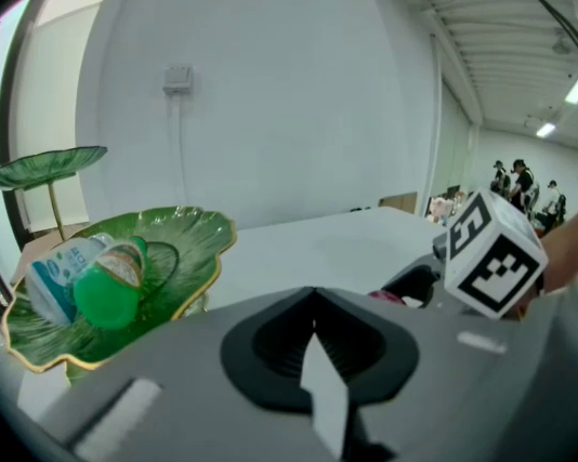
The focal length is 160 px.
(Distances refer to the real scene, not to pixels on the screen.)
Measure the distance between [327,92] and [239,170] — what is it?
0.496m

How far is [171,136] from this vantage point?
1.336 ft

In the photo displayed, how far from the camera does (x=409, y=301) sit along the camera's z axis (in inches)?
9.48

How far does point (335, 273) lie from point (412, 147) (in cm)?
125.7

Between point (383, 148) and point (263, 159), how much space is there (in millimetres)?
734

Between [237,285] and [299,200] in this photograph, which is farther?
[299,200]

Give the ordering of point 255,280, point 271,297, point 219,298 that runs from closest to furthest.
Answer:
point 271,297, point 219,298, point 255,280

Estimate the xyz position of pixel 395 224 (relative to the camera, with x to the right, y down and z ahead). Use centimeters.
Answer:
(39.8, -1.5, 53.6)

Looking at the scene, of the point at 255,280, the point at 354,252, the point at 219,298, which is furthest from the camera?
the point at 354,252

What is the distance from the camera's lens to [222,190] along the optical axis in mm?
548

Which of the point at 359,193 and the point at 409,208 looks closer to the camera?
the point at 359,193

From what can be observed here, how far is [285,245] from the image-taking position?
1.470 ft

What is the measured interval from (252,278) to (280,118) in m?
0.539

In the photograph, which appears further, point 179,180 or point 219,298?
point 179,180

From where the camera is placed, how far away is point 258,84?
16.87 inches

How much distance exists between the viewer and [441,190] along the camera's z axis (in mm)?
2048

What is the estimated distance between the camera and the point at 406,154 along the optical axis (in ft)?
3.014

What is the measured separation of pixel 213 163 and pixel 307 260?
43.1cm

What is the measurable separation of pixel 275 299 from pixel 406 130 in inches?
51.99

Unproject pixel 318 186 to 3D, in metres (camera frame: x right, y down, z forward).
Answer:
(0.133, -0.200, 0.705)

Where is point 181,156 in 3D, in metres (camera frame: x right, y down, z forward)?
(-0.353, -0.226, 0.446)

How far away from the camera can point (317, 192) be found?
0.715m

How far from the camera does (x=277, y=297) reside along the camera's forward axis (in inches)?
3.87
